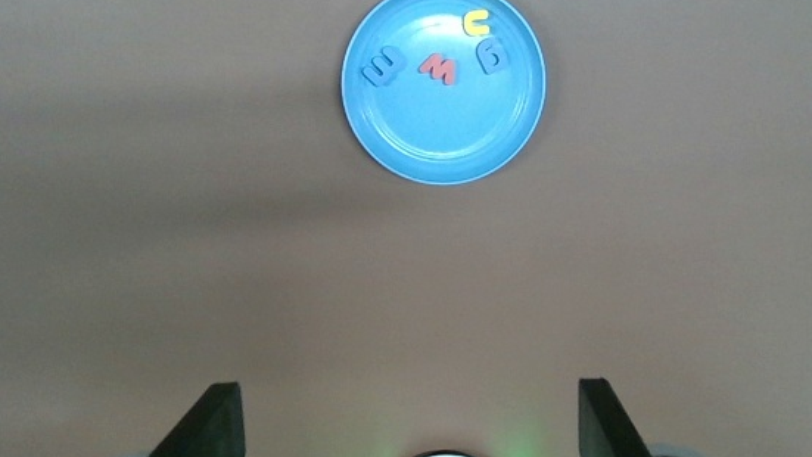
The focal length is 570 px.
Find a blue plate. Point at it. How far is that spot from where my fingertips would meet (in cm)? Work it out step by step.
Where the fingertips would meet: at (412, 388), depth ≈ 16.4 cm
Blue plate: at (444, 64), depth ≈ 56.5 cm
Forward = object depth - fingertip depth = 56.5 - 16.4 = 40.1 cm
Right of the fingertips ≈ 0.5 cm
Down from the fingertips ≈ -17.5 cm
Distance = √(forward² + right² + down²) = √(40.1² + 0.5² + (-17.5)²) = 43.8 cm
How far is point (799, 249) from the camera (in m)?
0.653
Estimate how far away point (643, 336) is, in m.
0.677
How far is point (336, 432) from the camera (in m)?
0.696
